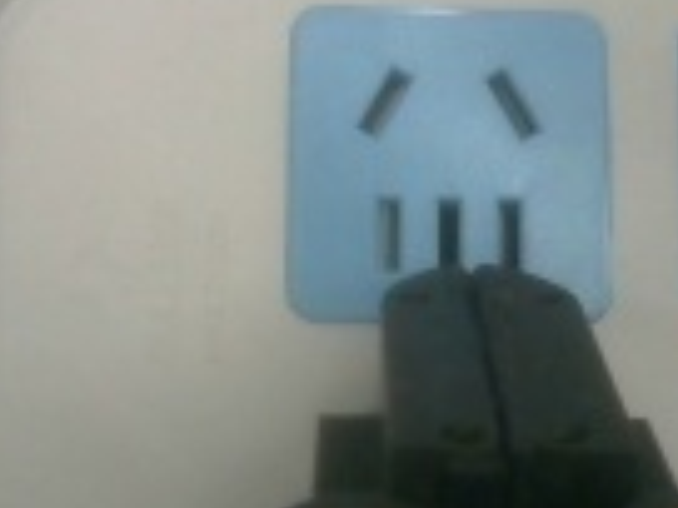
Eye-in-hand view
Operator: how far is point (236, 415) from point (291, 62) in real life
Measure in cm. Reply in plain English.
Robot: Estimated: 3.8 cm.
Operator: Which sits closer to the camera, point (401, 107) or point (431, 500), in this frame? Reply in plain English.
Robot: Point (431, 500).
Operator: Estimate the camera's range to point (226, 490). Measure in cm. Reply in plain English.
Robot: The camera is 11.0 cm from point (226, 490).
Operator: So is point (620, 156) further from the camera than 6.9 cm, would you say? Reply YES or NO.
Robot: YES
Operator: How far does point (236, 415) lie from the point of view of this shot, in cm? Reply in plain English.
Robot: Its depth is about 11.1 cm.
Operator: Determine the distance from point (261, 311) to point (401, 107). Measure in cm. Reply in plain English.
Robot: It comes to 2.6 cm.
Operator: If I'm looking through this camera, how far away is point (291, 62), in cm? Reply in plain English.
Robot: Maybe 11.7 cm.
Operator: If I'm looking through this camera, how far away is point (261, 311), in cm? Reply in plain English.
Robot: Estimated at 11.3 cm.
